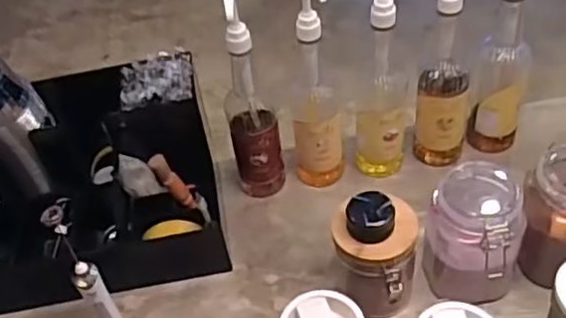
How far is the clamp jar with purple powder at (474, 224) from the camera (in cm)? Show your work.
Endpoints: (474, 161), (474, 304)
Real span ≈ 17.7 cm
Span in pixels = 304 - 161 = 143 px
Focal length ≈ 660 px
Depth = focal length · real span / span in pixels = 660 · 17.7 / 143 = 81.7 cm
